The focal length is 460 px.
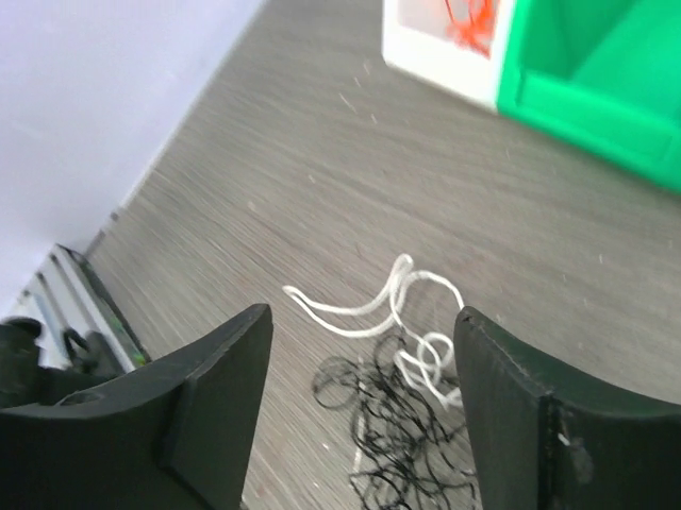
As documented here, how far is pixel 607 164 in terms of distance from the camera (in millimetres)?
259

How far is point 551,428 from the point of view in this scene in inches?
2.74

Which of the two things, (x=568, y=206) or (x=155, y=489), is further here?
(x=568, y=206)

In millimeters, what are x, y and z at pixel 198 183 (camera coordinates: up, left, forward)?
(77, 152, 508)

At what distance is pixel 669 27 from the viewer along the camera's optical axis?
266mm

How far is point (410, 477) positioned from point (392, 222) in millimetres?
169

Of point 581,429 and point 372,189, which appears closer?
point 581,429

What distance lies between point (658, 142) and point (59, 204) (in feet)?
2.190

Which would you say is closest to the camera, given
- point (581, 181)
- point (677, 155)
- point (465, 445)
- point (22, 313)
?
point (677, 155)

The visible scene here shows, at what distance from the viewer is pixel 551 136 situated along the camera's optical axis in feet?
0.940

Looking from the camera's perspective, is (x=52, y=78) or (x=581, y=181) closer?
(x=581, y=181)

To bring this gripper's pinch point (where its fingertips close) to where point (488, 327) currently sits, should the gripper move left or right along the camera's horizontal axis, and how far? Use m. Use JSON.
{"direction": "right", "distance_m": 0.032}

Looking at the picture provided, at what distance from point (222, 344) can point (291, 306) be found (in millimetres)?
252

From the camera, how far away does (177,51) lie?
641 mm

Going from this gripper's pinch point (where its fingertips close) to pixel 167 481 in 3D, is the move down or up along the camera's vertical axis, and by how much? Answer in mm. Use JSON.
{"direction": "down", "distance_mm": 17}

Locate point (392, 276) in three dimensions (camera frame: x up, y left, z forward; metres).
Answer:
(-0.015, -0.036, 0.313)

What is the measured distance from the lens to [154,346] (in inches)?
17.20

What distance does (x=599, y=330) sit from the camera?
22.7 cm

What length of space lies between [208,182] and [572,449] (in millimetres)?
480

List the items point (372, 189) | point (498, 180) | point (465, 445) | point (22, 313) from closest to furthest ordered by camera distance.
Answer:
point (465, 445) < point (498, 180) < point (372, 189) < point (22, 313)

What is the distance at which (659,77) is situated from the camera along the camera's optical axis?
0.850 feet

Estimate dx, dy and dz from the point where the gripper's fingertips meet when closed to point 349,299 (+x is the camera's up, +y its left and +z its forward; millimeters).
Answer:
(-12, -1, 179)

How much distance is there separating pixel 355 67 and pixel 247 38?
0.719 feet

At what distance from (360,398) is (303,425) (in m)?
0.046

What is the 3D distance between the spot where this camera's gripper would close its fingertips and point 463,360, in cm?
3.6

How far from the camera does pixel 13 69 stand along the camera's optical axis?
1.774 feet

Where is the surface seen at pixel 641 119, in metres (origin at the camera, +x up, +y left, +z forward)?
(0.066, -0.145, 0.212)
